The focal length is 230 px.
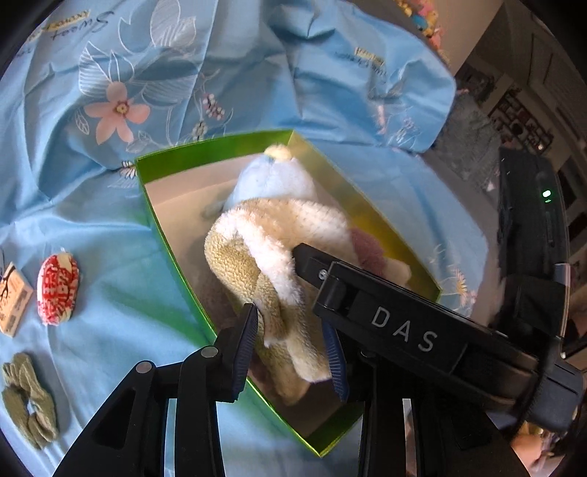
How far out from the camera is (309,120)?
0.381m

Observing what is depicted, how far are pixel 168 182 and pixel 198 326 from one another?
151 millimetres

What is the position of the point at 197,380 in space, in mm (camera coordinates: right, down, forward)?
(-30, 42, 61)

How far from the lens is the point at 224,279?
0.138m

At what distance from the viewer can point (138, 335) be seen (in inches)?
5.99

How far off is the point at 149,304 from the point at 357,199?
9.42 inches

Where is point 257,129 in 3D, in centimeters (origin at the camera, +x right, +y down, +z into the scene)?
(-6.1, -22.0, 36.6)

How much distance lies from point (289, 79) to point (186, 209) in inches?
11.13

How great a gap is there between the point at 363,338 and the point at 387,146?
0.654 meters

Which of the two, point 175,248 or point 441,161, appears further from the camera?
point 441,161

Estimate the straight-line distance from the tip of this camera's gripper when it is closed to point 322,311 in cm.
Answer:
5.5

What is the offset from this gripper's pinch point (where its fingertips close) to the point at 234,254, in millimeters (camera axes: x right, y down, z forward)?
(-35, -33, 6)

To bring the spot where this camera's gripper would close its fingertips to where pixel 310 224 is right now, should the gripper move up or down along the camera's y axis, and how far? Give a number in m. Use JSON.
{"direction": "up", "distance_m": 0.053}

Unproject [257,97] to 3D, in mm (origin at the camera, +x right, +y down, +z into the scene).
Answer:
(-56, -253, 307)

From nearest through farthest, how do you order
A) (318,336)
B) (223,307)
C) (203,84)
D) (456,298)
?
(318,336)
(223,307)
(203,84)
(456,298)

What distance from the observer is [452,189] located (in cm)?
65.1

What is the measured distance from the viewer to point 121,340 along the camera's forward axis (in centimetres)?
14.4

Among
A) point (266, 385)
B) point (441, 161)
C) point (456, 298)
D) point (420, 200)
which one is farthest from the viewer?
point (441, 161)

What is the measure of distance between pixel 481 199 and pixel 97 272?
1.319 meters

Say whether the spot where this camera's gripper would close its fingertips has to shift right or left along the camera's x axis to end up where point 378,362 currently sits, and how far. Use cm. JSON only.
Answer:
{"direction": "right", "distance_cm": 3.0}

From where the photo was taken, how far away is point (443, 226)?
41.0cm

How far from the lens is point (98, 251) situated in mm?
174

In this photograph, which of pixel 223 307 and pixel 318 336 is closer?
pixel 318 336

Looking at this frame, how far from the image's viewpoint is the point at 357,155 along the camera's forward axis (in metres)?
0.443

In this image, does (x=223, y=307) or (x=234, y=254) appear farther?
(x=223, y=307)

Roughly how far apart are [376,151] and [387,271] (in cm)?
43.2

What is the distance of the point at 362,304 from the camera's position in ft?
0.227
